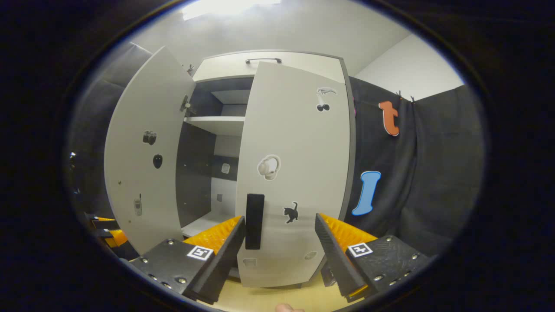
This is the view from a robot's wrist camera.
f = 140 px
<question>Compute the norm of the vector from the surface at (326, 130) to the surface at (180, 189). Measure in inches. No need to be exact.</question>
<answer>19 inches</answer>
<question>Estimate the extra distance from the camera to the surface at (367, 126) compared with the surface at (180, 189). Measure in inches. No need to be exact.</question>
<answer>11 inches</answer>
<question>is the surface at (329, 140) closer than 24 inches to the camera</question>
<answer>yes</answer>
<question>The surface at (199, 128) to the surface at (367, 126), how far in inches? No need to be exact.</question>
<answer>33 inches</answer>
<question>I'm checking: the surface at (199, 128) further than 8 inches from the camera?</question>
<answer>yes</answer>
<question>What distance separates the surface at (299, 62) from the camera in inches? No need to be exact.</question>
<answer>13 inches</answer>
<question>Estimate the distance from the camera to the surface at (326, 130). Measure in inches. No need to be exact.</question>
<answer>12 inches</answer>
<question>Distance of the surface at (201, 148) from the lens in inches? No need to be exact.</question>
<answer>20 inches</answer>
